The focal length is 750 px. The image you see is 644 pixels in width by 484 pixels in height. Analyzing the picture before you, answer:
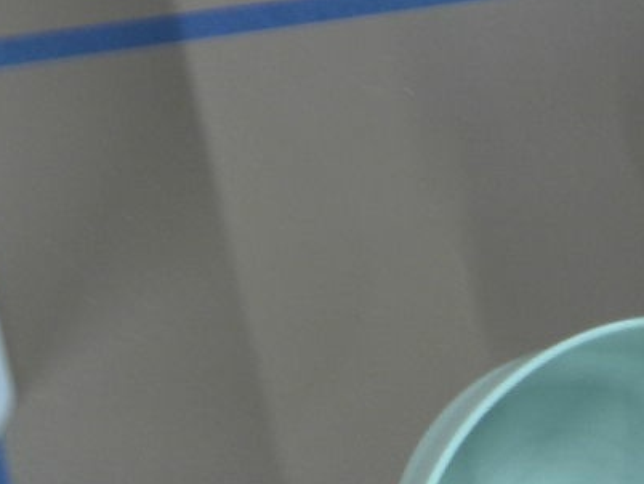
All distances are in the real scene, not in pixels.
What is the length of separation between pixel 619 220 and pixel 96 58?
20.0 cm

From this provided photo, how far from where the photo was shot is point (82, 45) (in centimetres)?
25.3

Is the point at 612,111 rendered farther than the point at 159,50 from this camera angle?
Yes

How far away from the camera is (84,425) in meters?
0.25

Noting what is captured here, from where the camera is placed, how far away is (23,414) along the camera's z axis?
9.85 inches

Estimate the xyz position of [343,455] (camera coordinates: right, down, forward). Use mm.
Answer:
(8, 75, 266)

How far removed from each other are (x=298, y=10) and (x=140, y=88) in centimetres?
6.3

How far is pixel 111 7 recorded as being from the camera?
0.26 metres

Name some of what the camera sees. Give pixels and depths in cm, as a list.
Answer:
- bowl (628, 462): 21.5 cm

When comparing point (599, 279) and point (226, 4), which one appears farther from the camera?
point (599, 279)

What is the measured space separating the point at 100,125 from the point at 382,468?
155 mm

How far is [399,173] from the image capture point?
0.885ft

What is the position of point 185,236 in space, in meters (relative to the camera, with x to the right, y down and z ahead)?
(-0.047, -0.002, 0.258)

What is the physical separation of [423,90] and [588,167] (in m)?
0.07

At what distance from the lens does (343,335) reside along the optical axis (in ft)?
0.87

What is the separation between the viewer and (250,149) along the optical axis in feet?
0.86

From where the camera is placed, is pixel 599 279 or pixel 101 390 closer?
pixel 101 390

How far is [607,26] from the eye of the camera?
0.28 meters
